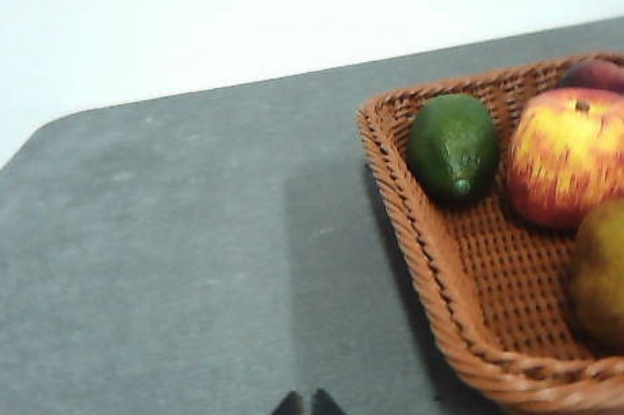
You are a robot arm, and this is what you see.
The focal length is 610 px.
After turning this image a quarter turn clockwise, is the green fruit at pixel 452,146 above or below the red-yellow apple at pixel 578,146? above
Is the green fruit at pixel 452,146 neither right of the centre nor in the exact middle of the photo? no
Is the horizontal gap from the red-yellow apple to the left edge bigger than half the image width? yes
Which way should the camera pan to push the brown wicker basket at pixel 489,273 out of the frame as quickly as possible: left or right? left
